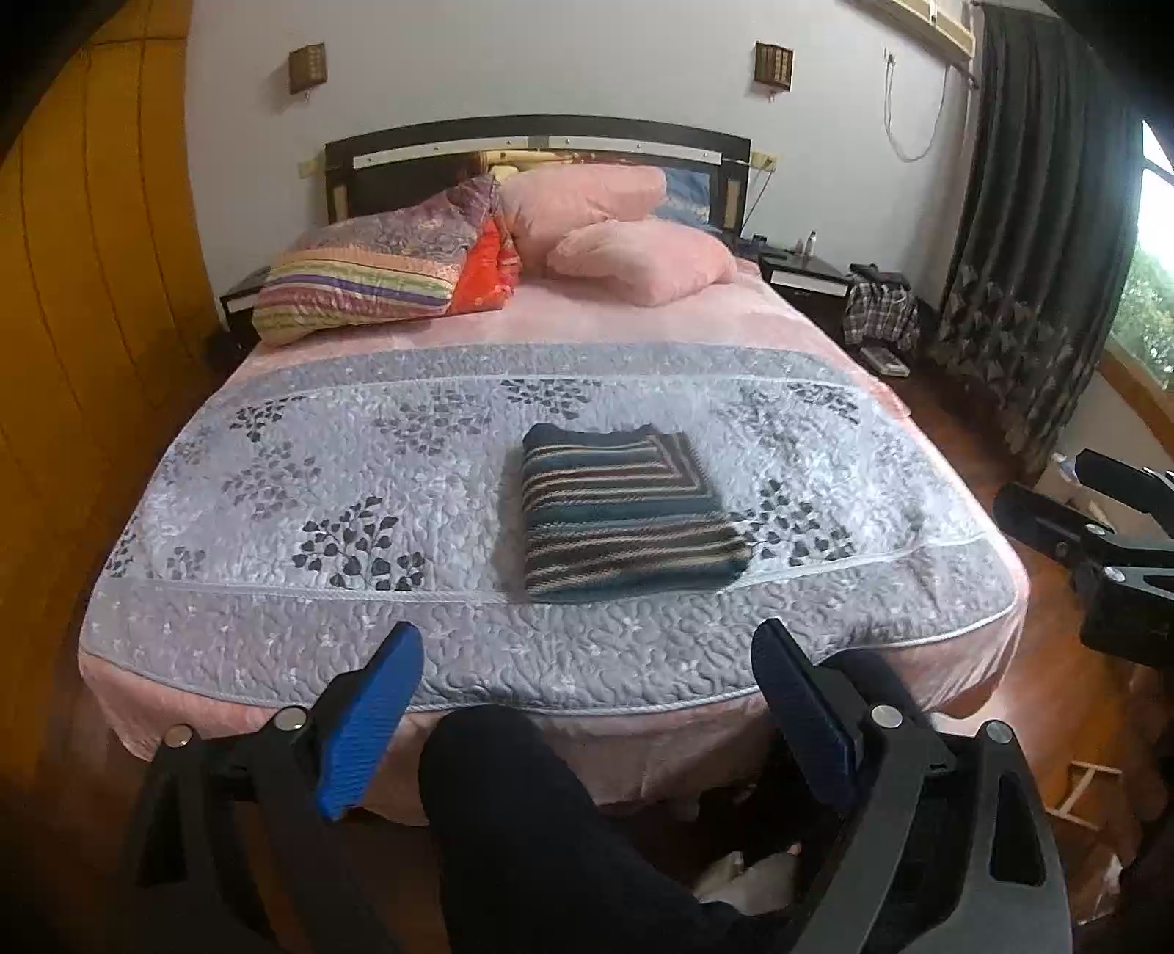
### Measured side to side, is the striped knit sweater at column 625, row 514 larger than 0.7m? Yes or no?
No.

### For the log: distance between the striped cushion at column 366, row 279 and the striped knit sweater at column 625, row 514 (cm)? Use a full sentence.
The actual distance between the striped cushion at column 366, row 279 and the striped knit sweater at column 625, row 514 is close to 106cm.

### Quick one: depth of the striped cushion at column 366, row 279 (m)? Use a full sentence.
From the lens, the striped cushion at column 366, row 279 is about 1.13m away.

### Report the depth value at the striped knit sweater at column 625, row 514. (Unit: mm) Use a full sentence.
The striped knit sweater at column 625, row 514 is at a depth of 737mm.

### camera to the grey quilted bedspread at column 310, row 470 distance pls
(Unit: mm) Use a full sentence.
The grey quilted bedspread at column 310, row 470 is at a depth of 824mm.

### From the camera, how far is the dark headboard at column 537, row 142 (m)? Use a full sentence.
The dark headboard at column 537, row 142 has a depth from the camera of 1.68m.

